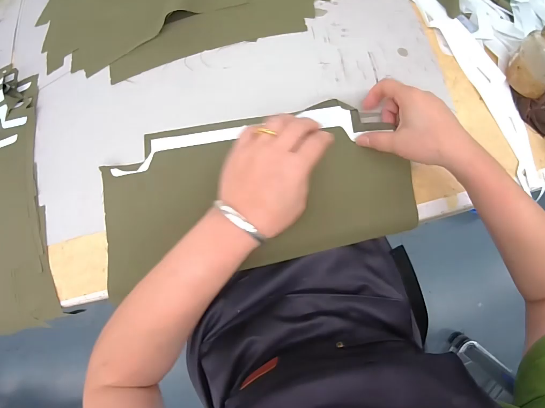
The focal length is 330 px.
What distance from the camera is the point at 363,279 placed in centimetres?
44.8

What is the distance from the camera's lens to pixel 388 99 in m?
0.344

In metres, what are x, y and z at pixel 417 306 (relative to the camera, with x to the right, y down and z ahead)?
(0.209, 0.145, 0.427)

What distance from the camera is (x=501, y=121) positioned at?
0.356 meters

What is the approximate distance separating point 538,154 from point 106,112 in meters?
0.579

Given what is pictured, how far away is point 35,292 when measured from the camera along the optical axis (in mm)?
340

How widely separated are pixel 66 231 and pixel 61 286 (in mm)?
69

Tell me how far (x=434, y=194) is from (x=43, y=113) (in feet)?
1.707

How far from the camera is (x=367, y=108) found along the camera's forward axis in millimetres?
349

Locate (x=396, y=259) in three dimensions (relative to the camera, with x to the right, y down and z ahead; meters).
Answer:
(0.194, 0.085, 0.486)

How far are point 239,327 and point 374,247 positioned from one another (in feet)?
0.767

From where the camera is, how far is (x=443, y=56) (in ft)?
1.217

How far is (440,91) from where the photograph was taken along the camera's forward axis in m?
0.360

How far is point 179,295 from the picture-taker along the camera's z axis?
0.829 ft

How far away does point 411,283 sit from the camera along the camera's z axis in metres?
0.455

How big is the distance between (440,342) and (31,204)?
4.160 ft

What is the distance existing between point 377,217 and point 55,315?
41.5 cm

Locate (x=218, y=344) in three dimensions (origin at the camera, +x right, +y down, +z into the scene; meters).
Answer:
(-0.078, 0.197, 0.435)
